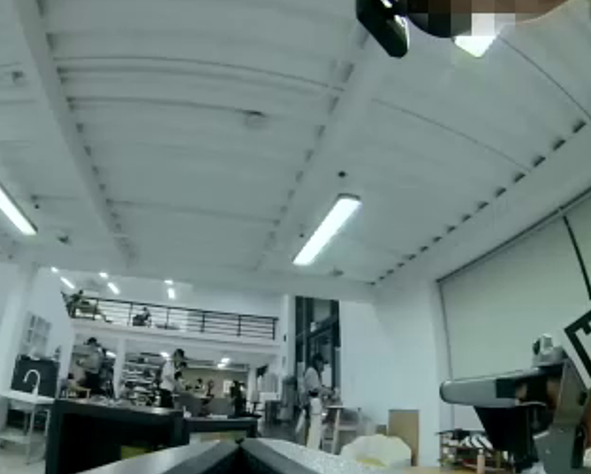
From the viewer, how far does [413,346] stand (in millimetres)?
3672

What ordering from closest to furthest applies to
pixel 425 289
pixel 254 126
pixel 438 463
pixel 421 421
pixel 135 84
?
pixel 135 84
pixel 254 126
pixel 438 463
pixel 421 421
pixel 425 289

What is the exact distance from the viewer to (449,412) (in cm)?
295.4

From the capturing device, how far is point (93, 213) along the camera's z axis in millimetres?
2455

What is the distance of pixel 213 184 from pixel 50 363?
11.459 ft

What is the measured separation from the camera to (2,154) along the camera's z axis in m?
1.857

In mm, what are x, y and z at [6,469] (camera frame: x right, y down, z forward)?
(-2918, 2292, 1377)

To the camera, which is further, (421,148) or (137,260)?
(137,260)

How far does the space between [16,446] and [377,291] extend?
6.085 m

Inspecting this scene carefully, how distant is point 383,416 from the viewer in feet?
12.480

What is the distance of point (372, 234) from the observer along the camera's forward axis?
3473 millimetres

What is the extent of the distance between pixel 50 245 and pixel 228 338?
339.2 centimetres

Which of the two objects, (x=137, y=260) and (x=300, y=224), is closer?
(x=300, y=224)

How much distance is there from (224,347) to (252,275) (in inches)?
64.80

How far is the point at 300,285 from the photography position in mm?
4426

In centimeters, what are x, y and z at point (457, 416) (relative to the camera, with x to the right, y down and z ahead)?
(203.9, 202.0, 287.5)

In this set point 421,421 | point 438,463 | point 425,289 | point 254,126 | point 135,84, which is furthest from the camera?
point 425,289

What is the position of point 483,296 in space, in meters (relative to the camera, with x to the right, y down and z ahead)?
(2.197, 0.602, 3.074)

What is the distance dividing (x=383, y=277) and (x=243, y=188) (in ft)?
9.382

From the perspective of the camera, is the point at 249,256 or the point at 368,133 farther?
the point at 249,256

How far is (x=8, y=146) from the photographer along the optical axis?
1820 millimetres

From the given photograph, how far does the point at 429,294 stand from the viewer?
3670 millimetres

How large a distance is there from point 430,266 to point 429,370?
134.0 cm
